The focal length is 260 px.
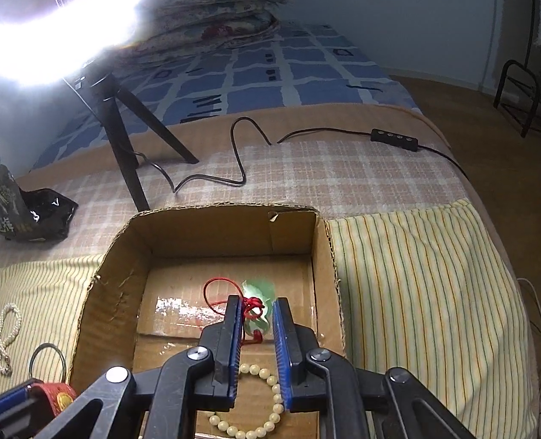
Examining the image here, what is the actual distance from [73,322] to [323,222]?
0.272m

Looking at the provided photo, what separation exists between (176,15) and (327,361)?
3.460 feet

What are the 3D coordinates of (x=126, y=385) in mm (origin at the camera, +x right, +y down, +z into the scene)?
(-40, 47, 55)

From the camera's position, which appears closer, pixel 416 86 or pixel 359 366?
pixel 359 366

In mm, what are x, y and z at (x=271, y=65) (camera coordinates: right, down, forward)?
(10, -424, 631)

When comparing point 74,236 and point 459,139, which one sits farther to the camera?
point 459,139

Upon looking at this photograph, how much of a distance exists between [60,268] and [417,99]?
1.541 meters

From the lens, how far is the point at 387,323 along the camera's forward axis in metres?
0.185

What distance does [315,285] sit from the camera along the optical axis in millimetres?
204

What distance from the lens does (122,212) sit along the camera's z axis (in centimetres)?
30.7

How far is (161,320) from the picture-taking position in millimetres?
200

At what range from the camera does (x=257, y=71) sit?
0.604m

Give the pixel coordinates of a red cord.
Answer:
(257, 303)

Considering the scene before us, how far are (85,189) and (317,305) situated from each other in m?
0.398

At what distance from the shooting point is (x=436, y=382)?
0.479 feet

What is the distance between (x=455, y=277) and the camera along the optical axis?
0.639 feet

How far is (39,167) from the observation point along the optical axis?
0.496 m

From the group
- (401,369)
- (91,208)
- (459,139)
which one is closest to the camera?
(401,369)

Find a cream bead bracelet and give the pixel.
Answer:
[251,411]

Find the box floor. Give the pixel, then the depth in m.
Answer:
[183,278], 0.225 m
